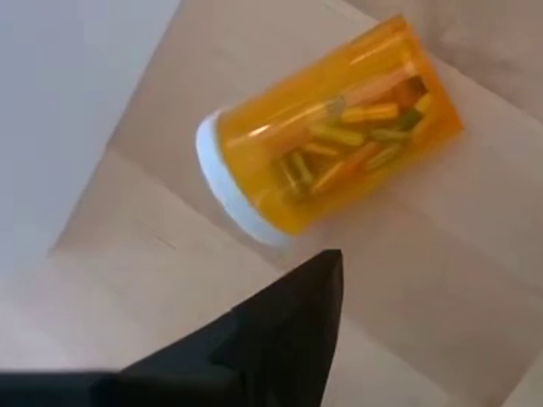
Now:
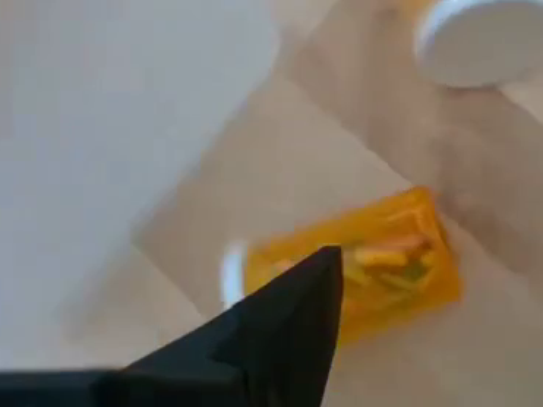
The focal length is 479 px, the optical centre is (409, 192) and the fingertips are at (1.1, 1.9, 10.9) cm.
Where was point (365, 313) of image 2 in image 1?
[358, 173]
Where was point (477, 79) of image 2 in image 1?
out of view
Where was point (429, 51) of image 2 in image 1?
out of view
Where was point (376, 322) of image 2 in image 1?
[371, 179]
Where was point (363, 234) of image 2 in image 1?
[346, 87]
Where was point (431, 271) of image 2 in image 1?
[425, 118]
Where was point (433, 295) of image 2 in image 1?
[430, 138]
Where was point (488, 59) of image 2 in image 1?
out of view
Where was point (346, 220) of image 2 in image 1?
[320, 71]
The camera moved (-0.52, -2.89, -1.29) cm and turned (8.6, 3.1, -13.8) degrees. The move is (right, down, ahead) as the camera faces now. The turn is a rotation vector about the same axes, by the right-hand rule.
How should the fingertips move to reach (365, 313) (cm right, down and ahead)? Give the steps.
In image 1: (358, 173)
Lens distortion: small
Without the rotation = (358, 173) rotated by (-8.6, -3.1, 13.8) degrees = (329, 230)
Shift in y = 230 - 313 = -83 px
Pixels from centre = 230 - 192 = 38 px
Depth = (focal length * move down - pixels from centre * move ahead) / shift = (479 * (-2.89) - 38 * (-1.29)) / (-83) = (-1384.31 - (-49.02)) / (-83) = -1335.29 / (-83) = 16.1 cm
Right of the camera = (x - centre x) * depth / focal length = (365 - 409) * 16.1 / 479 = -1.5 cm
Down from the camera = (y - centre y) * depth / focal length = (313 - 192) * 16.1 / 479 = 4.1 cm
Offset = (right, down, depth) - fingertips = (-1.5, 4.1, 16.1) - (1.1, 1.9, 10.9) = (-2.6, 2.2, 5.2) cm
Is that point where the fingertips would close? no
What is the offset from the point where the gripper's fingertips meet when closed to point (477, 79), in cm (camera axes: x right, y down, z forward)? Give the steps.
In image 1: out of view, so can't triangulate
Depth by eye: about 16.8 cm
Right of the camera = (x - centre x) * depth / focal length = (477 - 409) * 16.8 / 479 = 2.4 cm
Down from the camera = (y - centre y) * depth / focal length = (79 - 192) * 16.8 / 479 = -4.0 cm
Offset = (right, down, depth) - fingertips = (2.4, -4.0, 16.8) - (1.1, 1.9, 10.9) = (1.3, -5.9, 5.9) cm
Is that point where the fingertips would close? no
